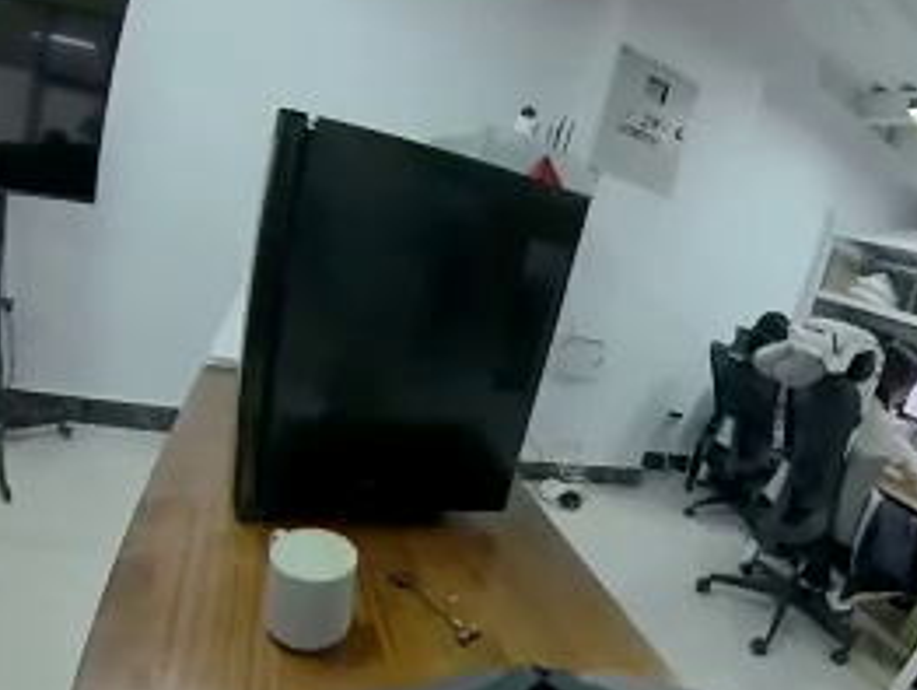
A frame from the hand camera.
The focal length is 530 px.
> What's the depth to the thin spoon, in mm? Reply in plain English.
About 587 millimetres from the camera.
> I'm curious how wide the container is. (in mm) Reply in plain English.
About 79 millimetres across.
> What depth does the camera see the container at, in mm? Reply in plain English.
Close to 432 millimetres.
